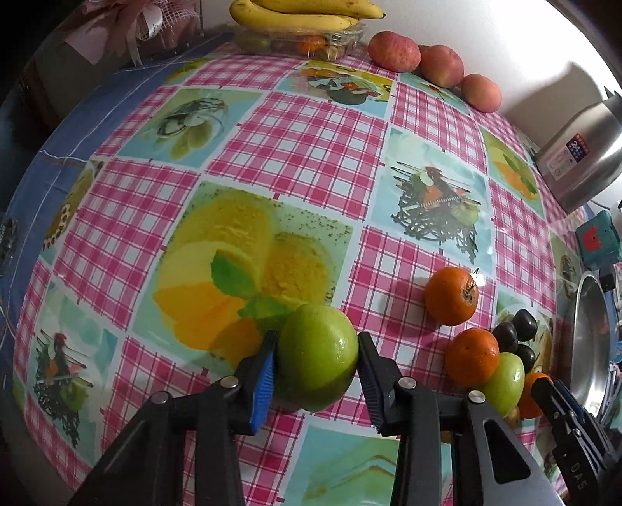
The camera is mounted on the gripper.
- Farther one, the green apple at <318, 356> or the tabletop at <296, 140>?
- The tabletop
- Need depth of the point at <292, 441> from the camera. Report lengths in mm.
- Roughly 107mm
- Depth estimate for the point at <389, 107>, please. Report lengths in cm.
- Roughly 19.5cm
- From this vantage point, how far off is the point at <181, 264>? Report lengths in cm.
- Roughly 13.0cm
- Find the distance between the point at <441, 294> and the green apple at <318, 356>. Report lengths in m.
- Roughly 0.077m
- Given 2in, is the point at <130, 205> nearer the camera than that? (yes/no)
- No
